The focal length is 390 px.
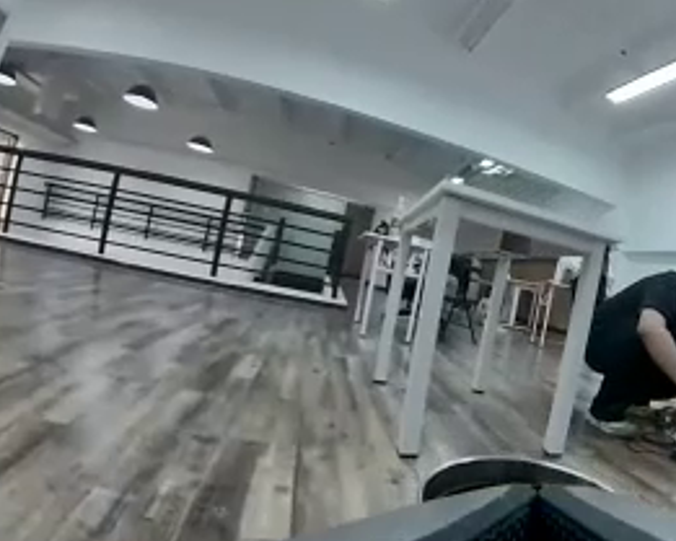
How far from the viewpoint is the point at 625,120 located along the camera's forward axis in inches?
161.58

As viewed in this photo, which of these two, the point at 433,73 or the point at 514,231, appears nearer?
the point at 514,231

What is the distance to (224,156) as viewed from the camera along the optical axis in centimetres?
633.3

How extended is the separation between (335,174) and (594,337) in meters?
5.161

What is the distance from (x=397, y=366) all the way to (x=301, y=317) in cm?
138.3

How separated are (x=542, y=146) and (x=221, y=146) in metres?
4.680

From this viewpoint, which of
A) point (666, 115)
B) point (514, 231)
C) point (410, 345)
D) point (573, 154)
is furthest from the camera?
point (573, 154)

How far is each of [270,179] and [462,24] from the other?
11.532 ft

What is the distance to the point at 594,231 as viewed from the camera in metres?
0.966

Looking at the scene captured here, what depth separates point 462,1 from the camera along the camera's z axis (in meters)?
3.692

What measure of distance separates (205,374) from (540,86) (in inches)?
197.26

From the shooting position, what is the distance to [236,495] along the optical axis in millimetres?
795

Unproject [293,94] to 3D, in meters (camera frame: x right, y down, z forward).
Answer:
(-0.560, -1.868, 4.363)

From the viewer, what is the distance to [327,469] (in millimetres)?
935

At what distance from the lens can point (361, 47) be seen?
4355mm

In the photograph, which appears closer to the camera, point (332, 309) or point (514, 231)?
point (514, 231)

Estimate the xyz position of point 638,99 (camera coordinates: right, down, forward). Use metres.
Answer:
(3.398, -2.273, 3.620)

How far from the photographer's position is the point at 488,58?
4407 millimetres

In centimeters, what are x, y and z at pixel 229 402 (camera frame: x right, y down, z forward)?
(-36.6, 41.0, 131.9)

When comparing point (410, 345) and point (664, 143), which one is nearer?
point (410, 345)

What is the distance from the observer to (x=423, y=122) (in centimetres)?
441.9

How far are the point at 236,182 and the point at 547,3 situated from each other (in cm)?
484.7

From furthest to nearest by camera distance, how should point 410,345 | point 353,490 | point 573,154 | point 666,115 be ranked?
point 573,154 > point 666,115 > point 410,345 > point 353,490
